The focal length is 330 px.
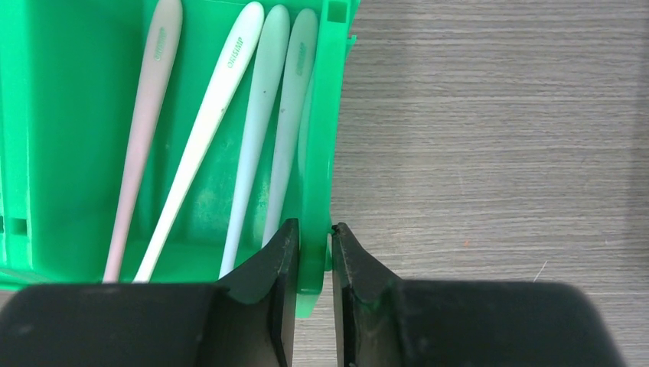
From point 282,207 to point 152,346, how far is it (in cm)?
14.9

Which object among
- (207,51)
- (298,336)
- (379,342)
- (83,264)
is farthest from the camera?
(298,336)

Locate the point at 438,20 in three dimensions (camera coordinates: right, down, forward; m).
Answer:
(0.068, -0.097, 0.190)

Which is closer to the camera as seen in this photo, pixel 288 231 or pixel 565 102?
pixel 288 231

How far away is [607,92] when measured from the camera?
199 millimetres

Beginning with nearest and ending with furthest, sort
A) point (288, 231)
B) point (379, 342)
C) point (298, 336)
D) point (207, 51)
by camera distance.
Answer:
1. point (379, 342)
2. point (288, 231)
3. point (207, 51)
4. point (298, 336)

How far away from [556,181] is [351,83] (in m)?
0.143

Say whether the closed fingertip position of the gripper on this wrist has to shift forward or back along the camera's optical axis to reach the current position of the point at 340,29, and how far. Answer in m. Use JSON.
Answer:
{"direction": "back", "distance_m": 0.030}

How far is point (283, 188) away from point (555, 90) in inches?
6.81

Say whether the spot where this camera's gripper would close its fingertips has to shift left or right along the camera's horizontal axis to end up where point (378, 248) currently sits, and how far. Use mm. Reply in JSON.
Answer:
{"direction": "right", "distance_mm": 40}

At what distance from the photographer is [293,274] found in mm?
103

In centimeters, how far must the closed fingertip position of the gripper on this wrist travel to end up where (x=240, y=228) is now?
4.8

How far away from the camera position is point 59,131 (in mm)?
146

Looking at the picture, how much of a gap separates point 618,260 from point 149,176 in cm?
30.4

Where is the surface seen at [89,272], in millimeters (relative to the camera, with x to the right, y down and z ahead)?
(-117, 43, 166)

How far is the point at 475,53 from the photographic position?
0.193 m

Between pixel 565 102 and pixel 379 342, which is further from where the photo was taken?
pixel 565 102

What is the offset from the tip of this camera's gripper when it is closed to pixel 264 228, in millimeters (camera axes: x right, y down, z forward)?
(-28, 4, 33)

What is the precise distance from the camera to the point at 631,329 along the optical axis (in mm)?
225

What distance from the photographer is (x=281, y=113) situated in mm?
174

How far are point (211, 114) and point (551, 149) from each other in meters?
0.203

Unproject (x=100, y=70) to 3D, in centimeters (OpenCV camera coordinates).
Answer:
(-11.0, -5.9, 16.4)

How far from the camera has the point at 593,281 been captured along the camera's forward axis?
0.718 feet

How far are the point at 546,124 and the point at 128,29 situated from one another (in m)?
0.248

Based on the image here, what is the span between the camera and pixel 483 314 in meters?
0.032

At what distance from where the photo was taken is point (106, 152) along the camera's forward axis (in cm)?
17.2
